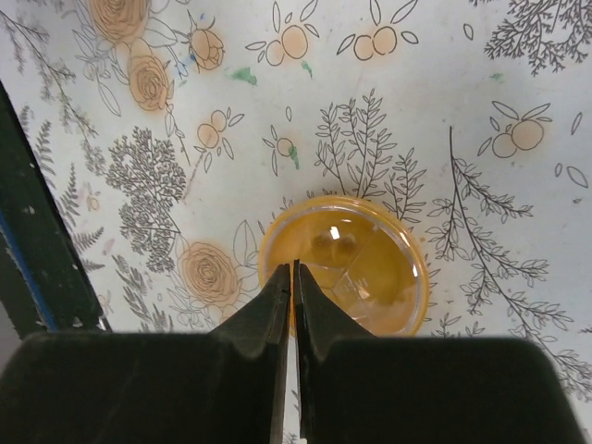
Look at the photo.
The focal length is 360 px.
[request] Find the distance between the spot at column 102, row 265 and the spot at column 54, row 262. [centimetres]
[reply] About 6 cm
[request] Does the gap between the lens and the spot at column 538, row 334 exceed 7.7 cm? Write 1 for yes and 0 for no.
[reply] 1
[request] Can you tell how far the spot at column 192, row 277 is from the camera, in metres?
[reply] About 0.21 m
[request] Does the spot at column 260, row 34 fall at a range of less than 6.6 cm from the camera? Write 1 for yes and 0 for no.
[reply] 0
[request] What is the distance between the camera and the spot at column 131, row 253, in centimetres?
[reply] About 23 cm
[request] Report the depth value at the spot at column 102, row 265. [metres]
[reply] About 0.24 m
